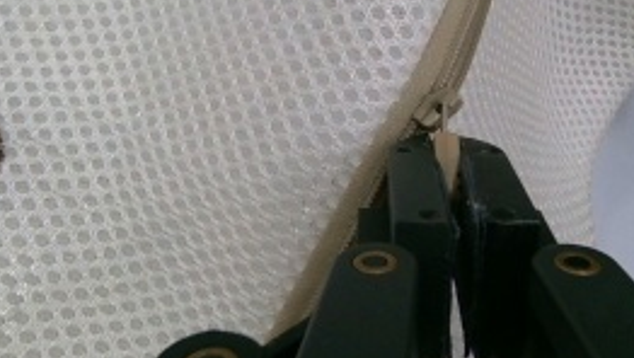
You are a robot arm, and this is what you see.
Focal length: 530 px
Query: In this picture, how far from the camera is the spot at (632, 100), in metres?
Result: 0.204 m
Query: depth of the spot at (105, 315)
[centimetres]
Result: 12.5 cm
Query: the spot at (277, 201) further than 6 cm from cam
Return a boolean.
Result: True
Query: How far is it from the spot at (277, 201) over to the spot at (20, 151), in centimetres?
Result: 6.5 cm
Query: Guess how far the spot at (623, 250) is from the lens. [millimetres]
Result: 177 mm
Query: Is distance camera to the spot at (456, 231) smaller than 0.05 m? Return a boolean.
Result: False
